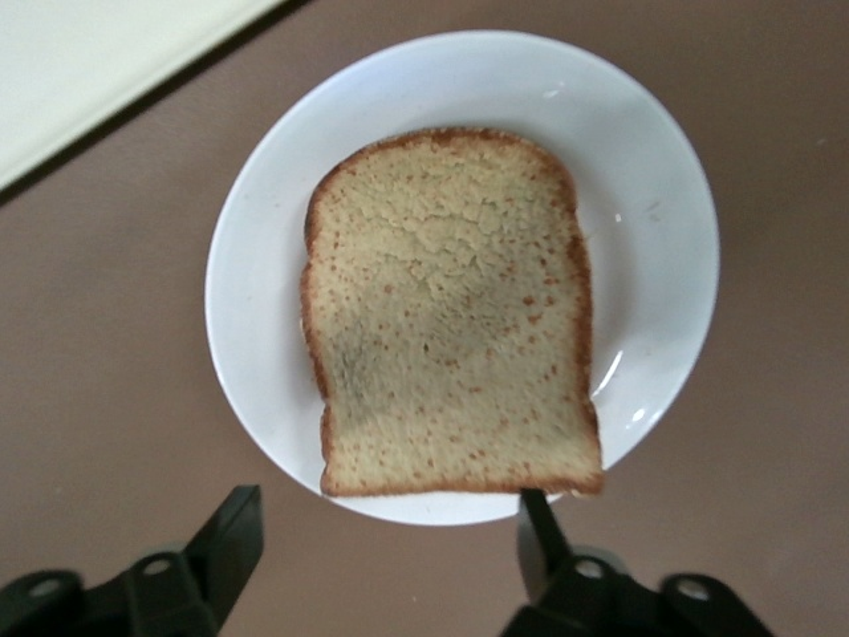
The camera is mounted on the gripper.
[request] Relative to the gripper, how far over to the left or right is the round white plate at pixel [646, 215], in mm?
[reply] 107 millimeters to the right, roughly.
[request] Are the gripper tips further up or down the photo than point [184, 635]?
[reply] The gripper tips are further up in the photo.
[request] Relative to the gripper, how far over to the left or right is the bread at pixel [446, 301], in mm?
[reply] 18 millimeters to the right, roughly.
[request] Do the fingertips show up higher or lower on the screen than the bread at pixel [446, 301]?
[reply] In the image, the fingertips appear lower than the bread at pixel [446, 301].
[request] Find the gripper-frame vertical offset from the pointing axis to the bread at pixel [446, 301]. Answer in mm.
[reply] It's 63 millimeters up in the gripper's frame.
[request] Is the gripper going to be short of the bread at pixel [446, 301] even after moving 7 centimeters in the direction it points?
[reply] no
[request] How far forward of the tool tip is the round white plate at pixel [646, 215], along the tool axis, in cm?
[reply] About 7.1 centimeters, forward only.
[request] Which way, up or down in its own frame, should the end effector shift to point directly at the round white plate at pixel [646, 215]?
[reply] Shift up.
